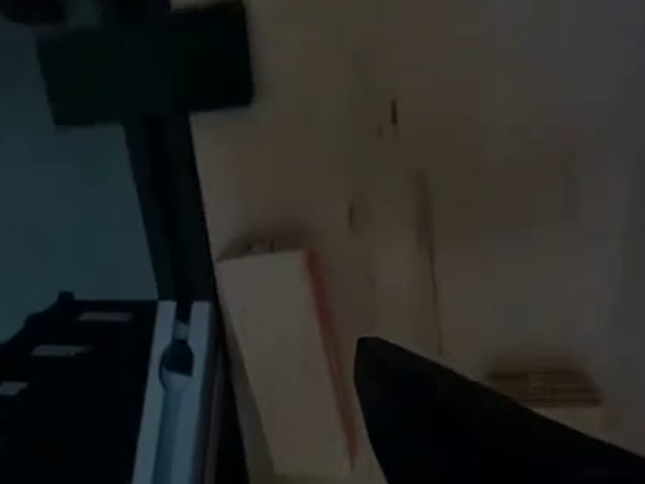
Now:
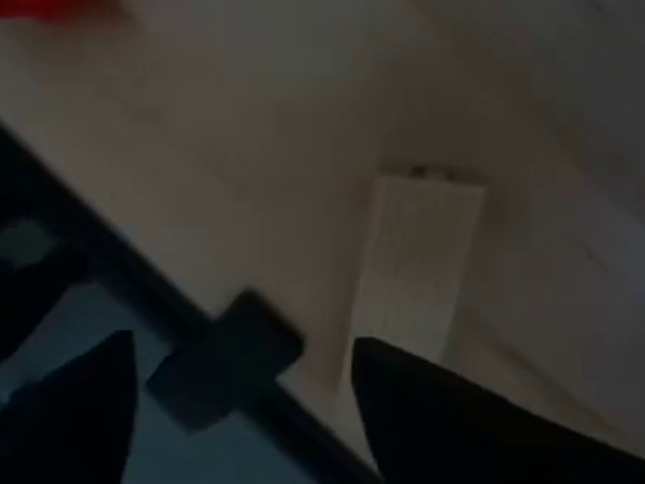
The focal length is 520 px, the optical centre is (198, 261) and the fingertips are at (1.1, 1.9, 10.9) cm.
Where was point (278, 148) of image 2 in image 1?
out of view
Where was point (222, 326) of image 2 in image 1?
[177, 16]
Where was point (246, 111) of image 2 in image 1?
out of view
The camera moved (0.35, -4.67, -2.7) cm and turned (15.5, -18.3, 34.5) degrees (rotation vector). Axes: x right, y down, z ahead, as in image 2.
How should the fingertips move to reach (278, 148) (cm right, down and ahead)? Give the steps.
In image 1: out of view, so can't triangulate
Estimated depth ≈ 14.1 cm
Right of the camera = (x - centre x) · depth / focal length = (278 - 198) · 14.1 / 520 = 2.2 cm
Down from the camera = (y - centre y) · depth / focal length = (148 - 261) · 14.1 / 520 = -3.1 cm
Offset = (right, down, depth) - fingertips = (2.2, -3.1, 14.1) - (1.1, 1.9, 10.9) = (1.1, -5.0, 3.2) cm
Between the fingers? no
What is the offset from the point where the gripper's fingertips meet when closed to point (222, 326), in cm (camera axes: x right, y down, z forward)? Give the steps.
In image 1: (177, 16)
Lens distortion: small
Corrected for the turn = (177, 16) rotated by (-15.5, 18.3, -34.5) degrees = (245, 168)
Shift in y = 168 - 326 = -158 px
Pixels from centre = 168 - 261 = -93 px
Depth = (focal length · move down - pixels from centre · move ahead) / shift = (520 · (-4.67) - (-93) · (-2.7)) / (-158) = (-2428.4 - 251.1) / (-158) = -2679.5 / (-158) = 17.0 cm
Right of the camera = (x - centre x) · depth / focal length = (222 - 198) · 17.0 / 520 = 0.8 cm
Down from the camera = (y - centre y) · depth / focal length = (326 - 261) · 17.0 / 520 = 2.1 cm
Offset = (right, down, depth) - fingertips = (0.8, 2.1, 17.0) - (1.1, 1.9, 10.9) = (-0.3, 0.2, 6.1) cm
Between the fingers? no
